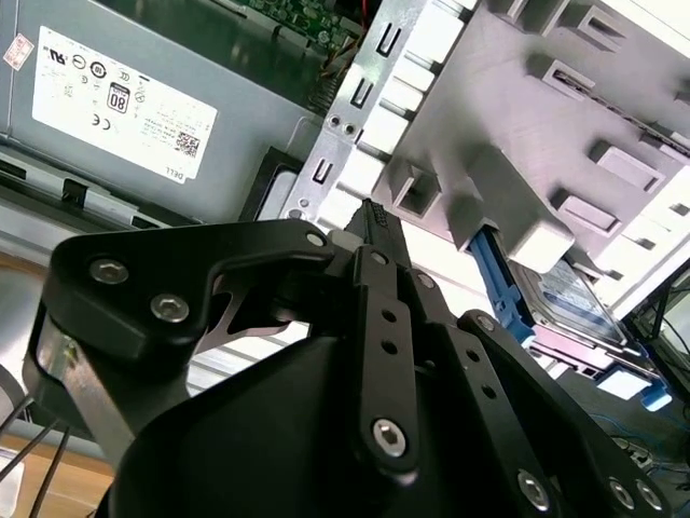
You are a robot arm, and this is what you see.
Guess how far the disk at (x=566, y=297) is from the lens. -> 29.8 centimeters from the camera.
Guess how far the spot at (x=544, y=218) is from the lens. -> 22.9 centimeters from the camera.
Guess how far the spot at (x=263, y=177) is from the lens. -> 19.5 centimeters from the camera.
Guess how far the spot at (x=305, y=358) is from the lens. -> 8.2 centimeters from the camera.
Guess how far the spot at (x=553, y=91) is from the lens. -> 32.0 centimeters from the camera.
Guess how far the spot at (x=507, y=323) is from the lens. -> 26.0 centimeters from the camera.
